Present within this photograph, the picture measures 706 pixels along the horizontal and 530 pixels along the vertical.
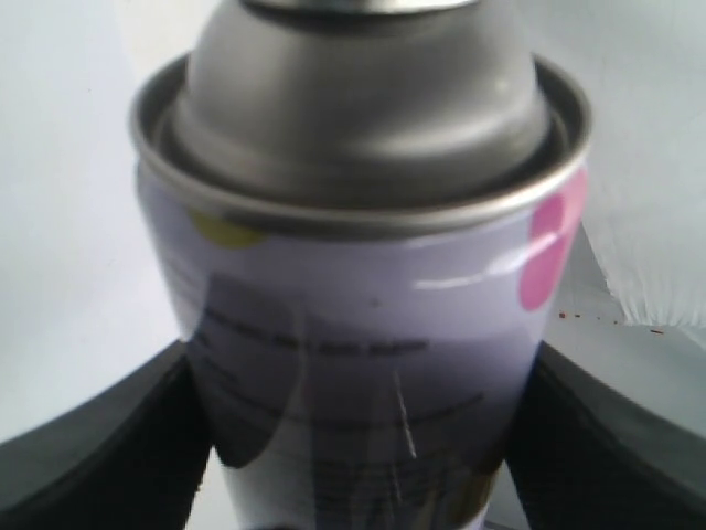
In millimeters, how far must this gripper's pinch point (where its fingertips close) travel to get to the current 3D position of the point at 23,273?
137

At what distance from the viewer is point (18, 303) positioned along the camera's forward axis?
0.622 ft

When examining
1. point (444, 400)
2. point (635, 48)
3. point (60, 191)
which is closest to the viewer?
point (444, 400)

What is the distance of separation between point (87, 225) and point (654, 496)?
0.20 meters

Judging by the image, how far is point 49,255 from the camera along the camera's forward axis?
198 mm

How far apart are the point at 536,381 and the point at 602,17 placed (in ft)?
2.10

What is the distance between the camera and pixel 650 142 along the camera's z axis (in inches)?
25.69

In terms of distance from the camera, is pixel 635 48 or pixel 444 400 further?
pixel 635 48

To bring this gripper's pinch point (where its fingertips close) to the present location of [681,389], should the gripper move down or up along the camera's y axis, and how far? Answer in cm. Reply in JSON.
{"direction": "down", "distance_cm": 16.8}

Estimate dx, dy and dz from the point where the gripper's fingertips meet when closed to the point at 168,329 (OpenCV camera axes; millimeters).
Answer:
(-88, 6, 136)

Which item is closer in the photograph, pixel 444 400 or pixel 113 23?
pixel 444 400

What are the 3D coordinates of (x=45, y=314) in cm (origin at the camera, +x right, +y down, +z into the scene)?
(-11.1, 2.5, 19.9)

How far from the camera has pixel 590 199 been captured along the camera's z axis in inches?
27.62

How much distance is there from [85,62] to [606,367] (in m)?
0.80

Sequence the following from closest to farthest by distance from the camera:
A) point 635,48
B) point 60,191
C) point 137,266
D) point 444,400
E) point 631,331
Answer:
point 444,400
point 60,191
point 137,266
point 635,48
point 631,331

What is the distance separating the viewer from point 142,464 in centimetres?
8.6

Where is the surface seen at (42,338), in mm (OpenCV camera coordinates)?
(-112, 34, 199)

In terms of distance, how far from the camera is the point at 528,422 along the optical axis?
103 millimetres

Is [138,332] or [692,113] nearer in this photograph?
[138,332]

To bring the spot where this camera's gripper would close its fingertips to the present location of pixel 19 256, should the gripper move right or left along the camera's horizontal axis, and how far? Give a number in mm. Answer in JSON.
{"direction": "left", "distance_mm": 115}

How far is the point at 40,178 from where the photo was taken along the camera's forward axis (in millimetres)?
192

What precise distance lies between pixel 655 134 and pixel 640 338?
0.29 meters

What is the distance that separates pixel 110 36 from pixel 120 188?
0.06 metres

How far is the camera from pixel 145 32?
22.7 centimetres

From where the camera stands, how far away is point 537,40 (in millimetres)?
654

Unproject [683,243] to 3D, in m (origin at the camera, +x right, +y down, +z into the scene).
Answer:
(0.406, -0.001, 0.672)
